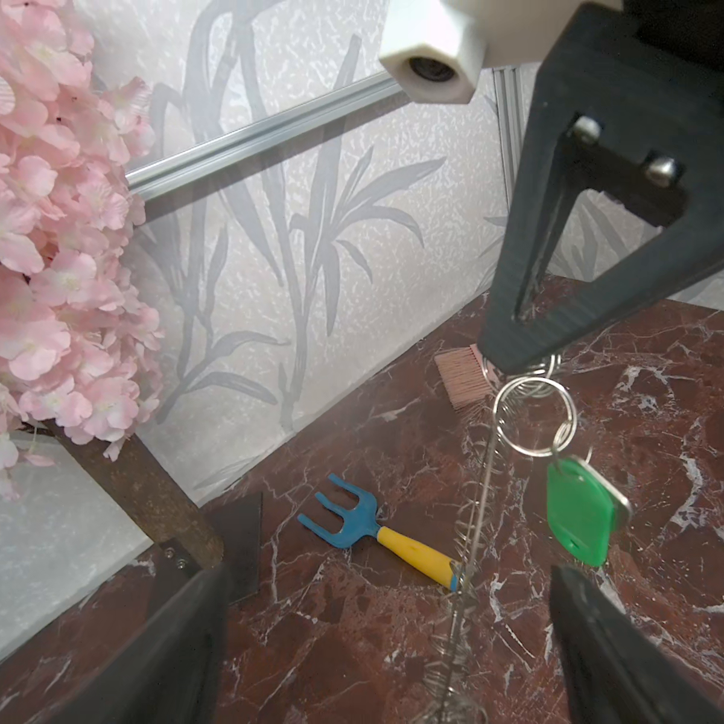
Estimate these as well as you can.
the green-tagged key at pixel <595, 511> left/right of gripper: right
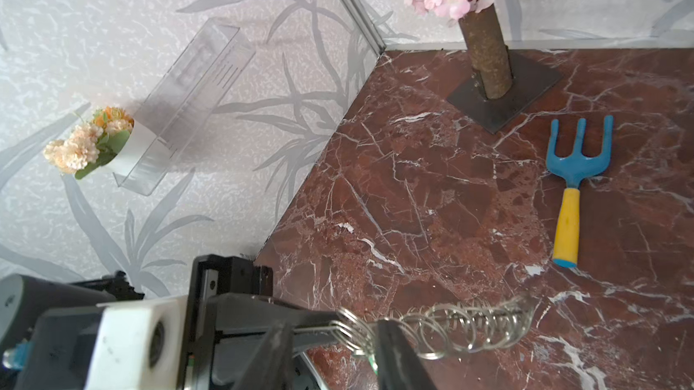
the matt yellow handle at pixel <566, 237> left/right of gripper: right
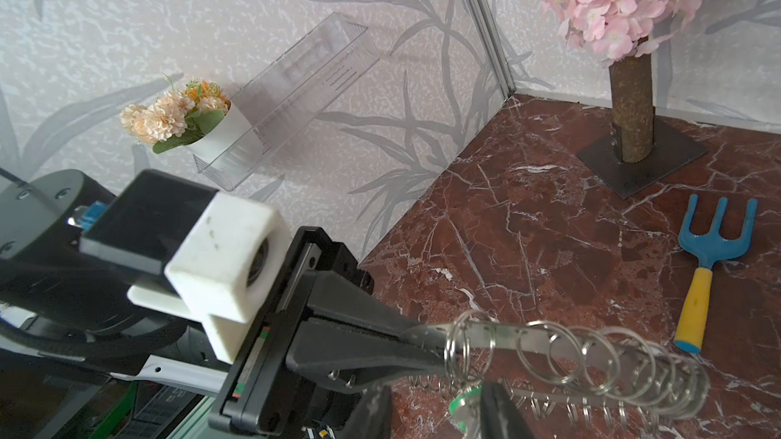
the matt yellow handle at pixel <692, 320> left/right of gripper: right
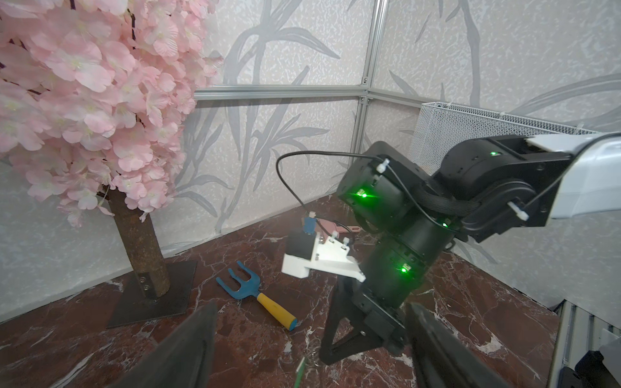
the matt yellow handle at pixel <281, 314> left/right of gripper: left
